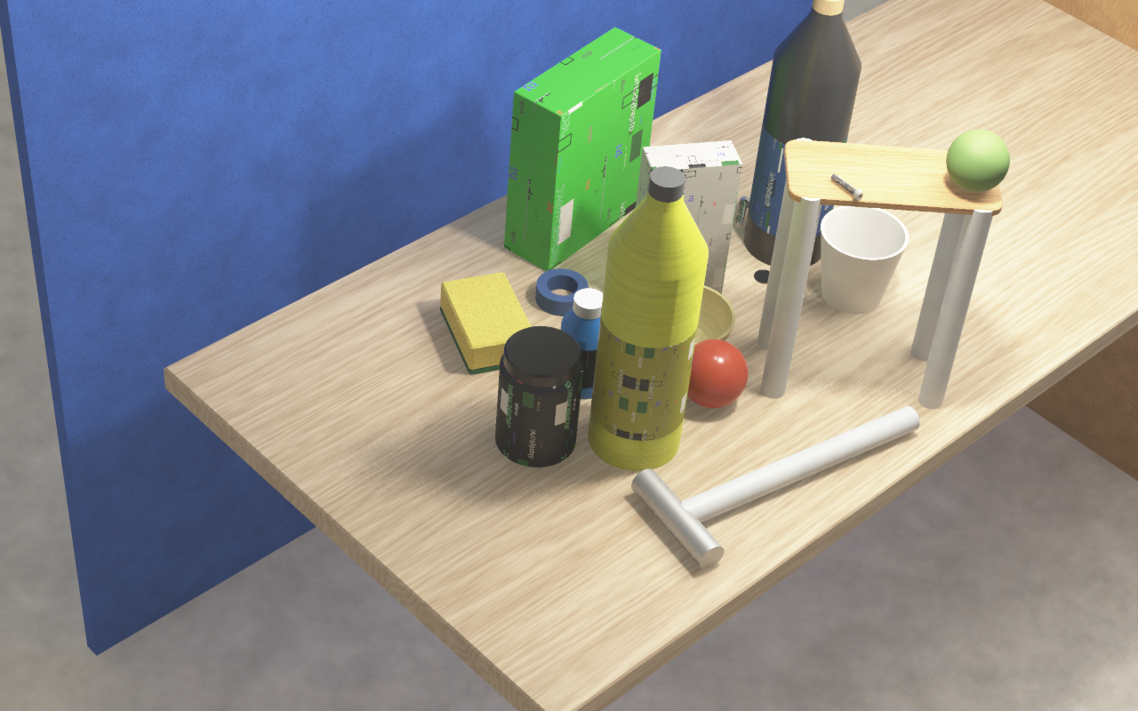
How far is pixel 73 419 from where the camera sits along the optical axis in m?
2.18

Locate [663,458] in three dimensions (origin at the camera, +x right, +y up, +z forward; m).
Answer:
(0.089, -0.096, 1.875)

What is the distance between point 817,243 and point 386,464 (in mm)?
542

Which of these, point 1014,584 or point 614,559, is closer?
point 614,559

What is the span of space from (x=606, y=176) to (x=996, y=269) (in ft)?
1.41

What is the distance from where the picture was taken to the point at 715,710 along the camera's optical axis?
2.44 m

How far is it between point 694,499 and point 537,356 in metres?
0.19

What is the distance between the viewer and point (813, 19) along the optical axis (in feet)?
6.39

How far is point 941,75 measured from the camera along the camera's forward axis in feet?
7.90

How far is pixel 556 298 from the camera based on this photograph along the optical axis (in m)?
2.02

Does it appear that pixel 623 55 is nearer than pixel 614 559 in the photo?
No

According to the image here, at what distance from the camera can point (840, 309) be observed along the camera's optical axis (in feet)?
6.78

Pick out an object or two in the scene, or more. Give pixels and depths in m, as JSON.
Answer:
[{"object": "ball", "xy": [978, 160], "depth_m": 1.782}]

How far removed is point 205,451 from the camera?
236.9cm

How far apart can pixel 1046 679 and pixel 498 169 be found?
93.8 centimetres

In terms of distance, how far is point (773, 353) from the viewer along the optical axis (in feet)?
6.32

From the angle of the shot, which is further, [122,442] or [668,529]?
[122,442]

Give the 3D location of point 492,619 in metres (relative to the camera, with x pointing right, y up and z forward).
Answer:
(-0.066, -0.228, 1.728)
